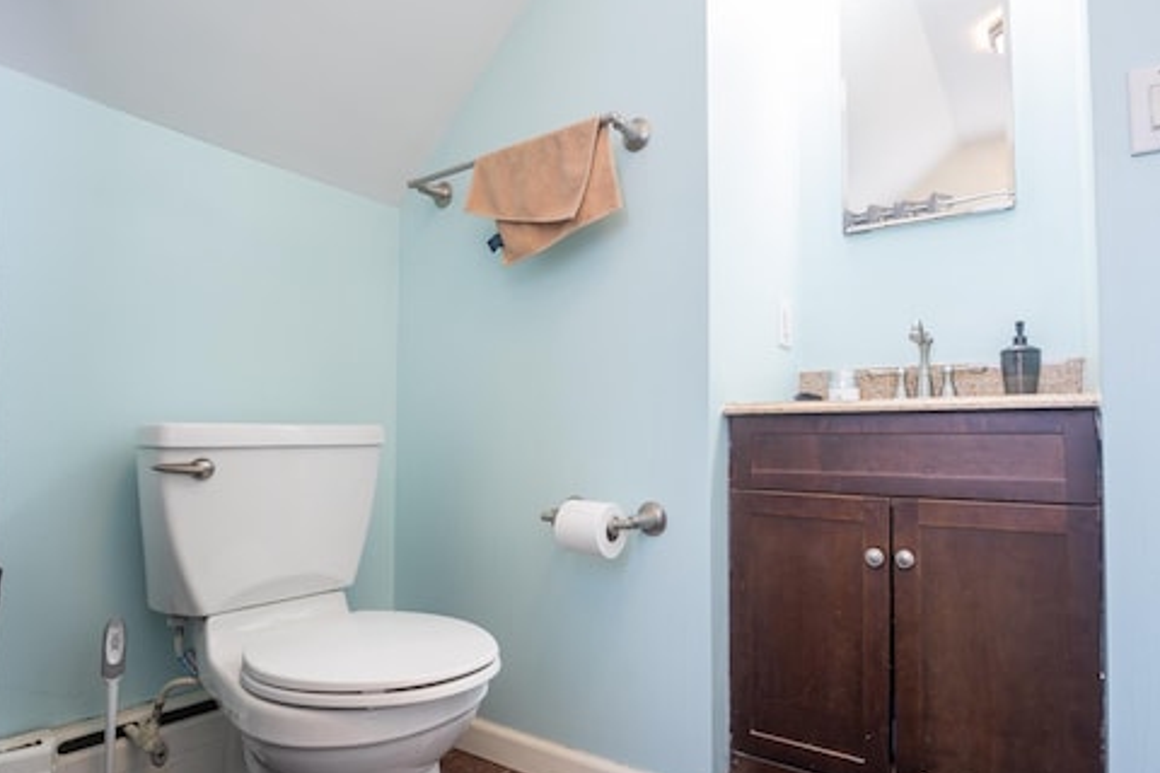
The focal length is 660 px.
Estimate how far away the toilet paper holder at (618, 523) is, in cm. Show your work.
Opposite edges: (541, 520), (667, 514)
Physical size ~ 26.4 cm
Size in pixels = sqrt((667 - 541)**2 + (520 - 514)**2) = 126 px
Depth = focal length * physical size / size in pixels = 660 * 26.4 / 126 = 138.3 cm
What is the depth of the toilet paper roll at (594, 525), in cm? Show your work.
Opposite edges: (553, 532), (627, 532)
Physical size ~ 15.4 cm
Size in pixels = 627 - 553 = 74 px
Depth = focal length * physical size / size in pixels = 660 * 15.4 / 74 = 137.4 cm
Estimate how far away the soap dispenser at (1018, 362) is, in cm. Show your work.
Opposite edges: (1019, 320), (1019, 394)
Physical size ~ 16.1 cm
Size in pixels = 394 - 320 = 74 px
Depth = focal length * physical size / size in pixels = 660 * 16.1 / 74 = 143.6 cm
